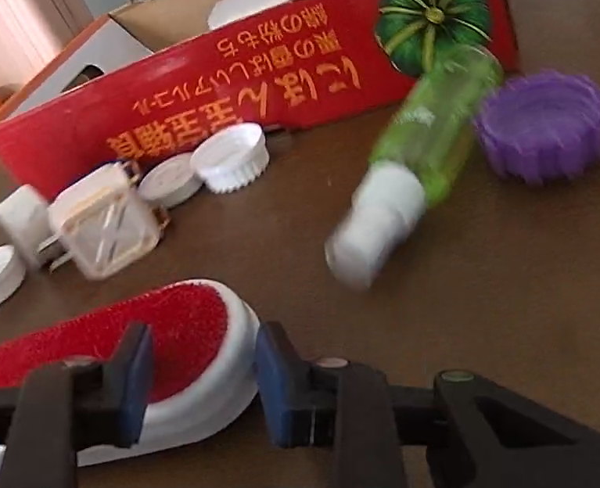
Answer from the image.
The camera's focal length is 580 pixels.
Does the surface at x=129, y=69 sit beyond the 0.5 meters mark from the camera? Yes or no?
No

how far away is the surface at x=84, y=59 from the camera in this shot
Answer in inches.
18.1

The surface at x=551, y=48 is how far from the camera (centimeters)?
28.1

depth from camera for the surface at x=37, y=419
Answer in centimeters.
7.3

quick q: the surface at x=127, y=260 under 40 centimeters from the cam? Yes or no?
Yes

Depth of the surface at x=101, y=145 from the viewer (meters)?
0.336

